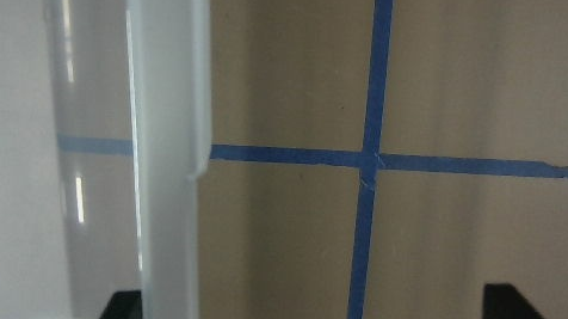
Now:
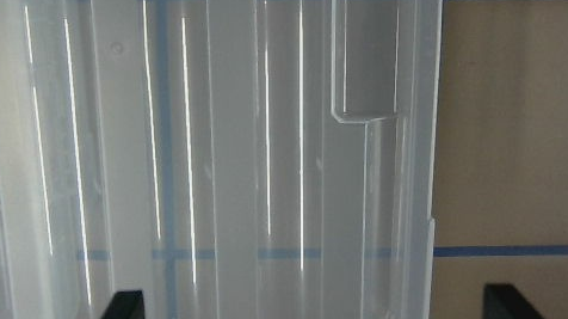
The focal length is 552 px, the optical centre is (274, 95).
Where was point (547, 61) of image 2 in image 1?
[519, 258]
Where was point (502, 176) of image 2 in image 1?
out of view
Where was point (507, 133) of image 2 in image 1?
out of view
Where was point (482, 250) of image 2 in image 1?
out of view
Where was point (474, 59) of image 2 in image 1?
[415, 248]
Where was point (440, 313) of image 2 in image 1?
out of view
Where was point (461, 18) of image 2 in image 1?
[399, 195]
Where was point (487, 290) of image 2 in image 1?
on the gripper
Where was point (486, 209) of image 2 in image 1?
out of view
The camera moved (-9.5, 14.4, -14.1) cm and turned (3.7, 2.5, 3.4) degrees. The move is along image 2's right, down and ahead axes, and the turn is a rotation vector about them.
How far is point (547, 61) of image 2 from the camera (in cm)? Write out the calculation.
In image 1: (519, 258)
Lens distortion: small
With the camera's turn undone = (519, 258) rotated by (-3.7, -2.5, -3.4) degrees = (506, 280)
Shift in y = 280 - 61 = 219 px
Pixels from centre = 280 - 95 = 185 px
Depth = (focal length * move down - pixels from centre * move ahead) / shift = (552 * 14.4 - 185 * (-14.1)) / 219 = (7948.8 - (-2608.5)) / 219 = 10557.3 / 219 = 48.2 cm
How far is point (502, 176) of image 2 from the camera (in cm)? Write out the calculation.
In image 1: out of view, so can't triangulate
Depth: about 50.6 cm
